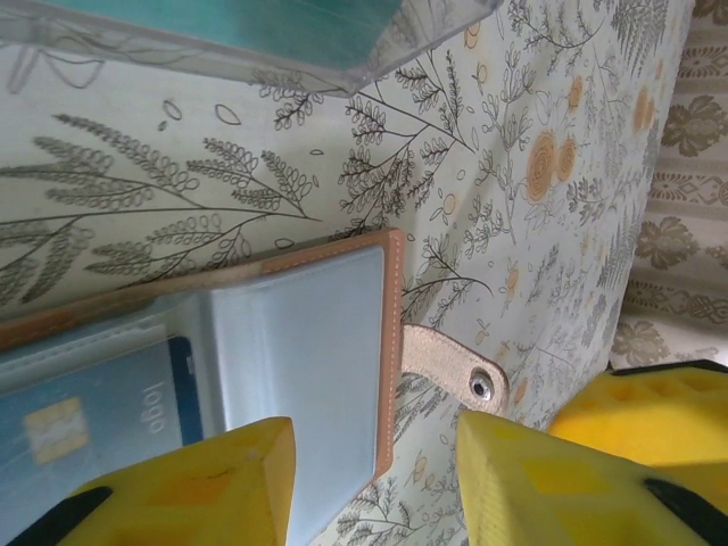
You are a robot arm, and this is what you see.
| the spot at (255, 82) observed depth | 11 centimetres |
| the spot at (381, 162) depth value | 15 centimetres |
| the spot at (188, 371) distance to camera | 10 centimetres |
| 3D dist the spot at (137, 55) to the spot at (120, 145) | 2 centimetres |
